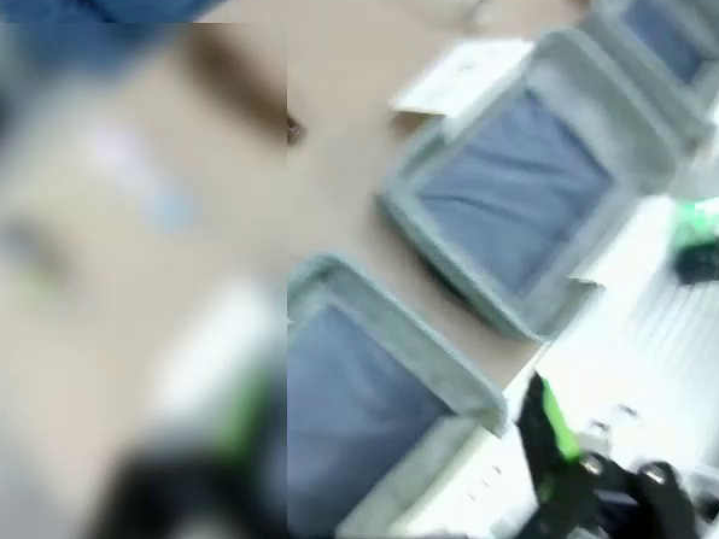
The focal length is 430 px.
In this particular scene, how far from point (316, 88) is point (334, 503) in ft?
1.49

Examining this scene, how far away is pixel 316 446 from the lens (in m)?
0.41

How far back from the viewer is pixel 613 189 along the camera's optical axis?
1.529ft

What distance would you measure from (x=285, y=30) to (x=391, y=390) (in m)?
0.44

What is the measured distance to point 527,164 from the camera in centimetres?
46.5

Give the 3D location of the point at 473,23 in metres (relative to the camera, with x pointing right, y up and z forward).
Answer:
(0.149, 0.334, 0.510)

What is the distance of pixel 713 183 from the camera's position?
0.52m

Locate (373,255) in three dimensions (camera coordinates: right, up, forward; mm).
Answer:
(14, 15, 445)

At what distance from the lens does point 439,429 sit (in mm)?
410

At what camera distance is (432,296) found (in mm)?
437

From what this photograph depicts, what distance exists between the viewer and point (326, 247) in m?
0.45

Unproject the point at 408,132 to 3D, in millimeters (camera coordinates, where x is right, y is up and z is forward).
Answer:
(54, 156, 475)

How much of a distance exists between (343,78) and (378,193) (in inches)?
5.90

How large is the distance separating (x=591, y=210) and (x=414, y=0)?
355mm

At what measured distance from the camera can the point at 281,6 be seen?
483mm

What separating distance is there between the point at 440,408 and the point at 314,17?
48.4 centimetres

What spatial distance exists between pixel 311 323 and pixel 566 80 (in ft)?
1.36

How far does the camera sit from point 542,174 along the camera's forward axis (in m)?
0.46
